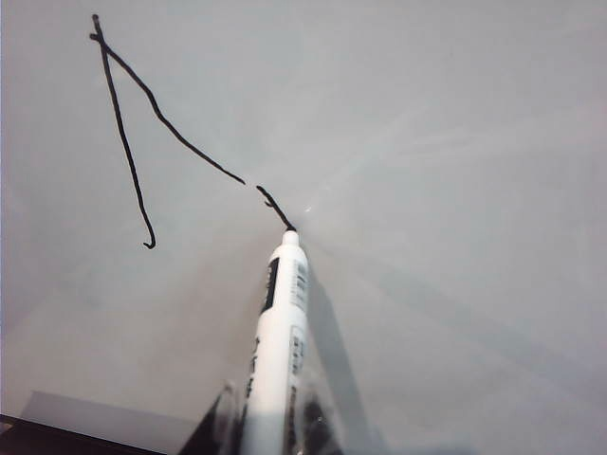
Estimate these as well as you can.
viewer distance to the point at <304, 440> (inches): 3.2
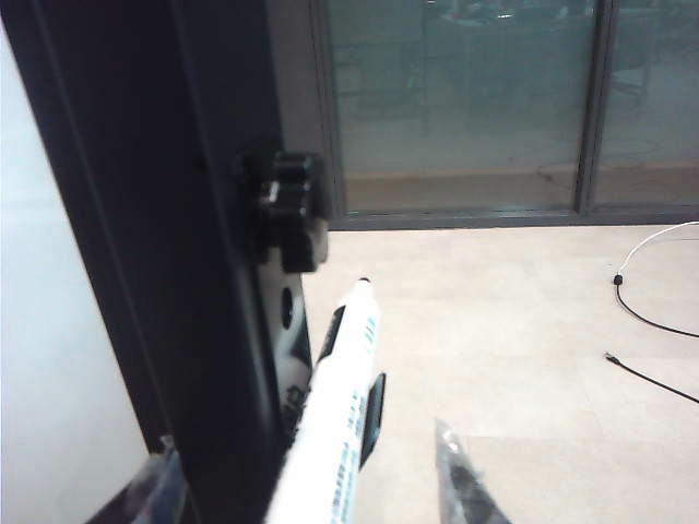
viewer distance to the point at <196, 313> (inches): 3.2
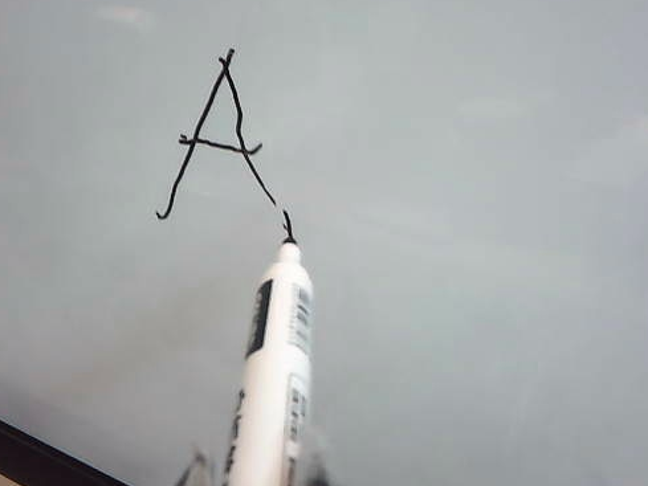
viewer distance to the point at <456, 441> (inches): 12.8
